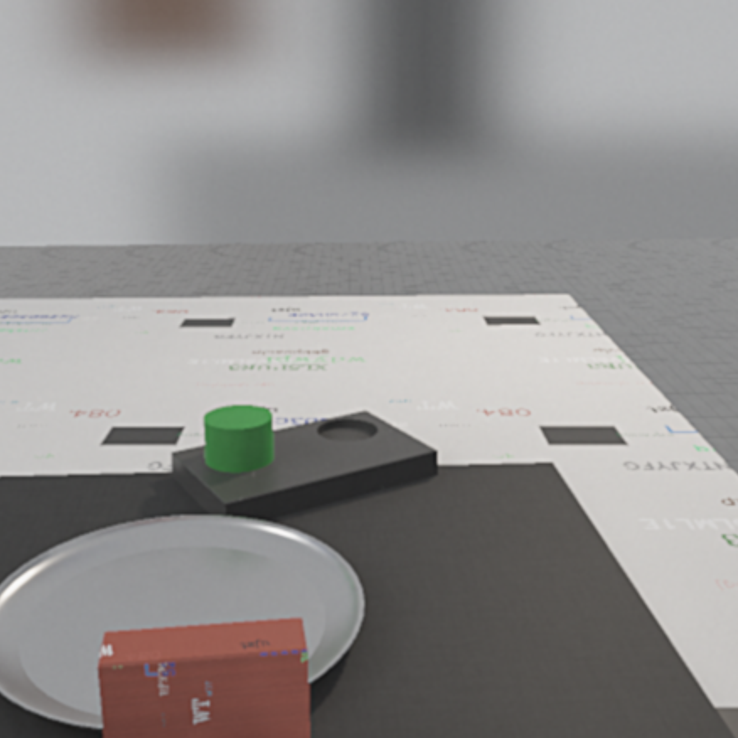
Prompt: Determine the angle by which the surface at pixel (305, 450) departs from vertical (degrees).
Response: 90

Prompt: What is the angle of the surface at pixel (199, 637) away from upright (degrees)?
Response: 90

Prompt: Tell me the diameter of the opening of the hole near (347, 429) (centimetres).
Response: 3.5

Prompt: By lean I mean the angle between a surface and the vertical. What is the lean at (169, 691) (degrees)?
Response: 0

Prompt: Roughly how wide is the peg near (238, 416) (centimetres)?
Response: 3.7

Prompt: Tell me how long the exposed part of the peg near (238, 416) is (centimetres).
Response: 2.4

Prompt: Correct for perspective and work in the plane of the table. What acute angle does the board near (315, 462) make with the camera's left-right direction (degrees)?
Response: 32

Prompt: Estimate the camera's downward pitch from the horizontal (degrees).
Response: 18

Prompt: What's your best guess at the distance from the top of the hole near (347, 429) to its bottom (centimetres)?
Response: 0.6

